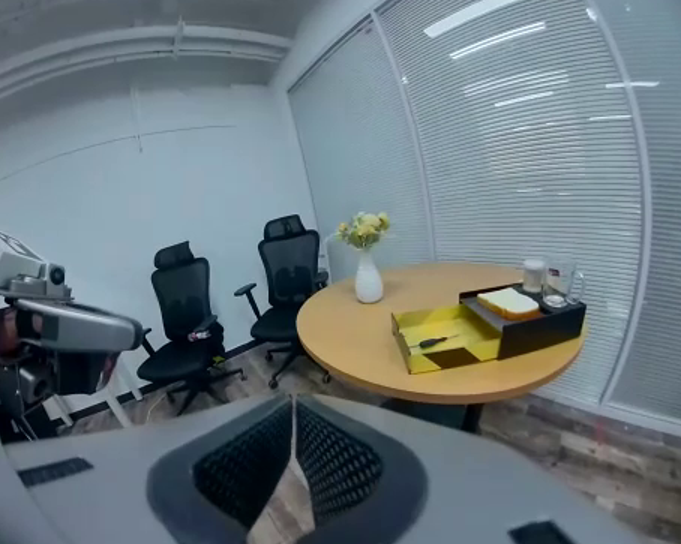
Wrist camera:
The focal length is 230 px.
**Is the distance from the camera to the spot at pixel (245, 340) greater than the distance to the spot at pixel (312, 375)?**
yes

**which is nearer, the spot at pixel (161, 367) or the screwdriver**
the screwdriver

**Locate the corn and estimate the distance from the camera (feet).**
No corn in view, so I can't say.

